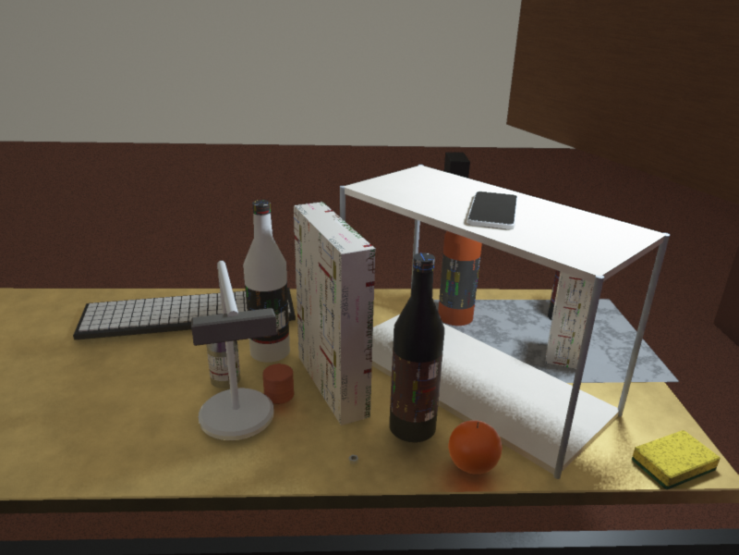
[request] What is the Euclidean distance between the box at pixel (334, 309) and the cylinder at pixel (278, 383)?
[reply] 19 centimeters
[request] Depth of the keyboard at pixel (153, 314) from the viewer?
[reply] 124 centimeters
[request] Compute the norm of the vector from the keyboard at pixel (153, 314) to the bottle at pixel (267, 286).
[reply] 33 centimeters
